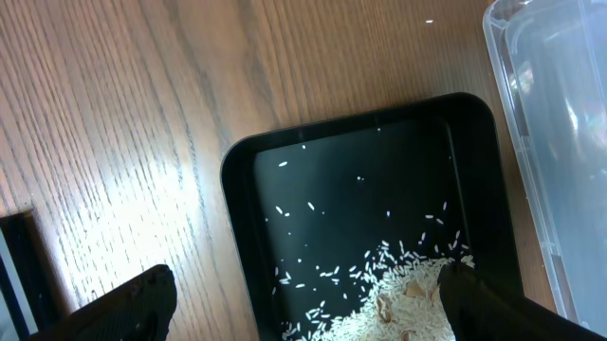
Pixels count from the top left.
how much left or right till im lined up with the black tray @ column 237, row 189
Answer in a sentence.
The lateral shift required before the jaws line up with the black tray @ column 237, row 189 is 49 millimeters to the left.

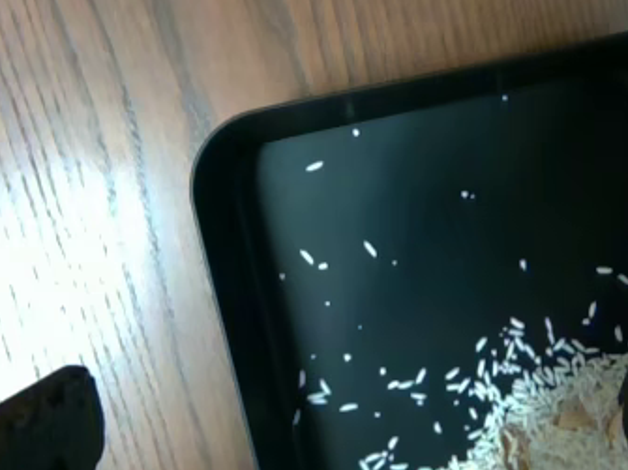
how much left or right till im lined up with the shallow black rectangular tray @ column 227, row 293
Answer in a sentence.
The lateral shift required before the jaws line up with the shallow black rectangular tray @ column 227, row 293 is 45 millimeters to the left.

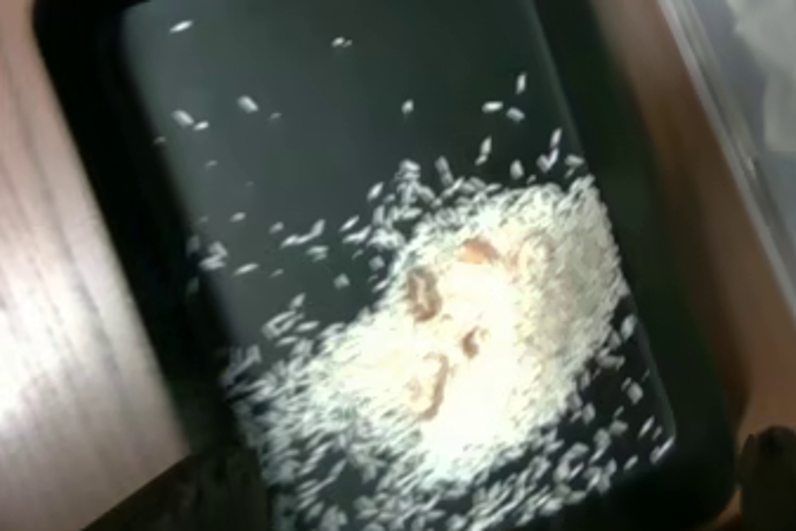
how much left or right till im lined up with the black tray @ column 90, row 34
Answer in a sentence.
The lateral shift required before the jaws line up with the black tray @ column 90, row 34 is 150 millimeters to the left.

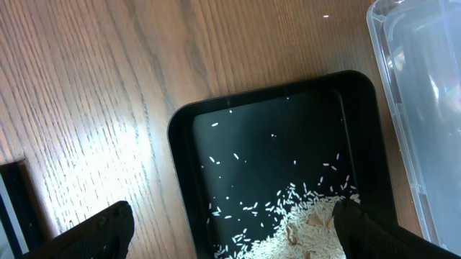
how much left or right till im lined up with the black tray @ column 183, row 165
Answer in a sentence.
The lateral shift required before the jaws line up with the black tray @ column 183, row 165 is 46 millimeters to the left.

